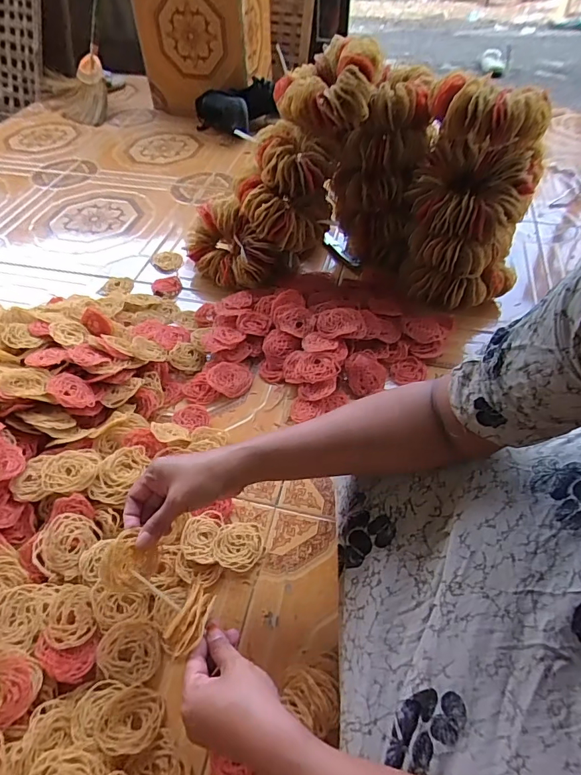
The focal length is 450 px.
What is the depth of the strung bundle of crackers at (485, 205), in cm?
71.4
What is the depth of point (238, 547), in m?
0.539
